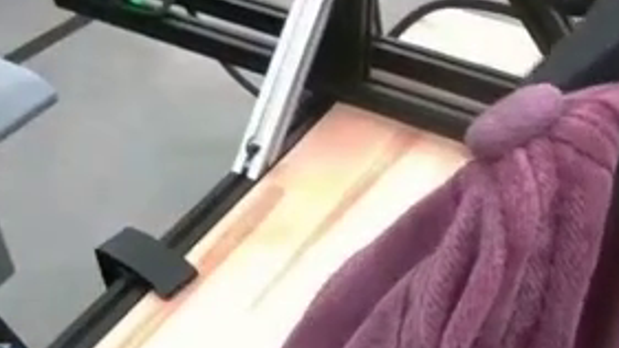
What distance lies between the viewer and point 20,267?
61.17 inches

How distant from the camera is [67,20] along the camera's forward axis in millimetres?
2347

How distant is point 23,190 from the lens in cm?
175.1

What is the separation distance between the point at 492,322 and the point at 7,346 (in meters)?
0.73

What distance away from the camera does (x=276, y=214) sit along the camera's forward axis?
458 millimetres

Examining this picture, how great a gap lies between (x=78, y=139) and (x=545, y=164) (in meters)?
1.90

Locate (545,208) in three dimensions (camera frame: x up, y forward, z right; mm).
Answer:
(-5, 108, 37)

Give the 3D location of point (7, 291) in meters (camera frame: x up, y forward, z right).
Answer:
(-0.245, 1.501, -0.615)

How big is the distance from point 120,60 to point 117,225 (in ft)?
2.37

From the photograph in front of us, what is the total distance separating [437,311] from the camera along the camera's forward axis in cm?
10.6

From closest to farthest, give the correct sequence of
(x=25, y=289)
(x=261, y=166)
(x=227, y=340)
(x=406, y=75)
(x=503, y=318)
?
1. (x=503, y=318)
2. (x=227, y=340)
3. (x=261, y=166)
4. (x=406, y=75)
5. (x=25, y=289)

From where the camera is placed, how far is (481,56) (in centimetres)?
57.7

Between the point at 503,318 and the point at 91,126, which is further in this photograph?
the point at 91,126

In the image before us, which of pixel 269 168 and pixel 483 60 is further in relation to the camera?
pixel 483 60

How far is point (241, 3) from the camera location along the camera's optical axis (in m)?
0.63

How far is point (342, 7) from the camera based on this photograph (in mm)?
504

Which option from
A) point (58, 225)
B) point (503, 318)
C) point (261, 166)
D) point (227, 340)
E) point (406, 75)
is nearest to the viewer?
point (503, 318)

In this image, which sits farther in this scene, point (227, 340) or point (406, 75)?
point (406, 75)

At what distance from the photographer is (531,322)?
0.11 m

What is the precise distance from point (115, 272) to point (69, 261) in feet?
3.99

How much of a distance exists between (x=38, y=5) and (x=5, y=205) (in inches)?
36.83

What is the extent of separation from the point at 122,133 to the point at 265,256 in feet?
5.14

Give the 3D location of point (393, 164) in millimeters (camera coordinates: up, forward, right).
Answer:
(6, 495, 59)
